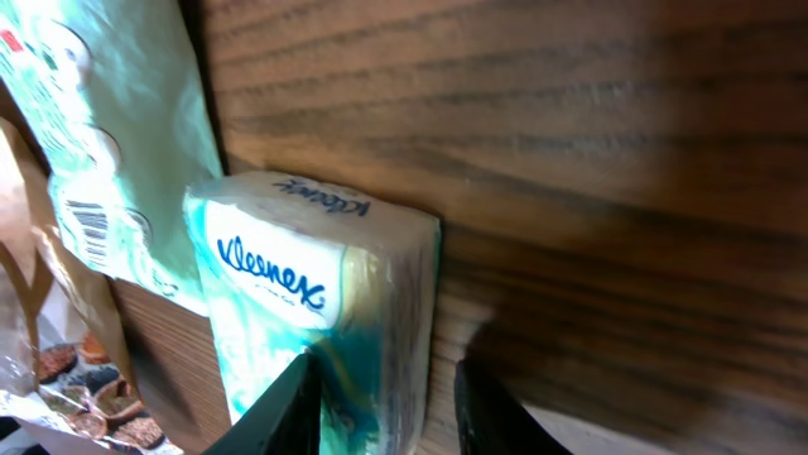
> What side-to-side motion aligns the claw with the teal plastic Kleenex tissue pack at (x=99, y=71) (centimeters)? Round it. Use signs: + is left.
6
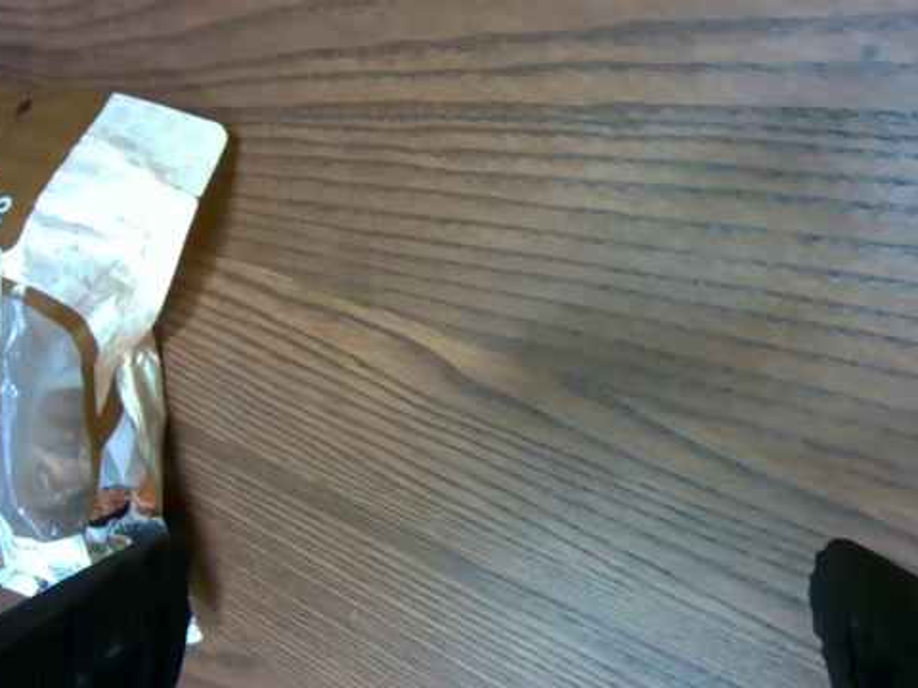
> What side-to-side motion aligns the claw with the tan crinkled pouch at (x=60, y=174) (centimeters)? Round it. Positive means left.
15
